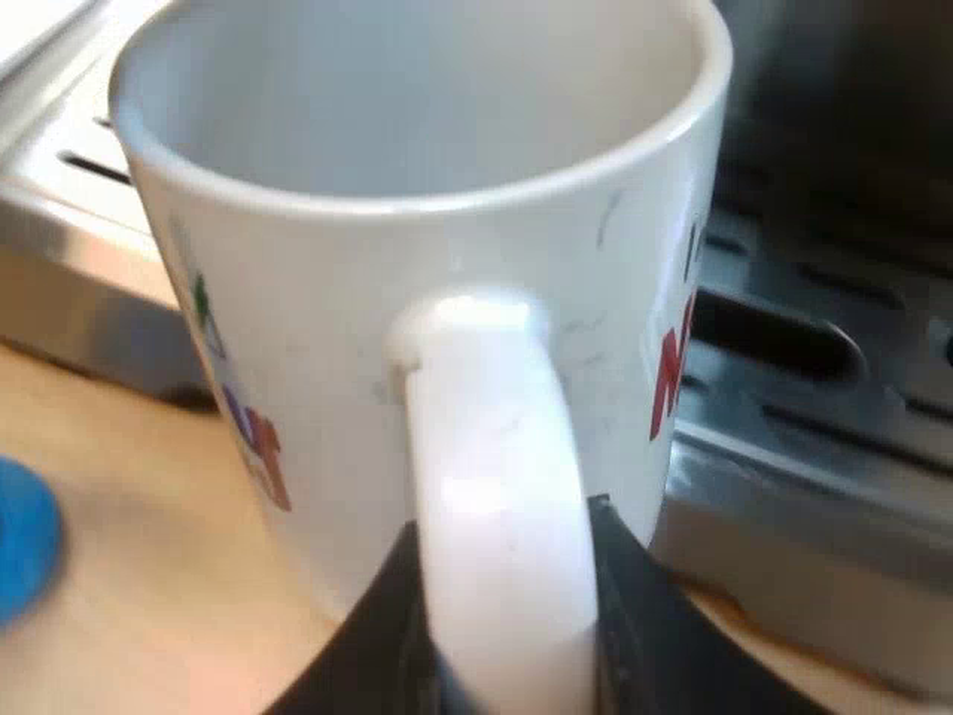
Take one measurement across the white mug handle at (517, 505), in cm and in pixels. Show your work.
True span ≈ 1.7 cm
Edges: (418, 518), (585, 497)
Span in pixels = sqrt((585 - 418)^2 + (518 - 497)^2) = 168 px
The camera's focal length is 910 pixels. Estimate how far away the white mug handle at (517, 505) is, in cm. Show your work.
Depth = focal length * true span / span in pixels = 910 * 1.7 / 168 = 9.2 cm
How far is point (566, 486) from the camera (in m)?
0.091
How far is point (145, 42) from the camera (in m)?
0.132
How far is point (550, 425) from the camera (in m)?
0.096
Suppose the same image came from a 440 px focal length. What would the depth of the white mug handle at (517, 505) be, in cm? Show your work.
Depth = focal length * true span / span in pixels = 440 * 1.7 / 168 = 4.5 cm
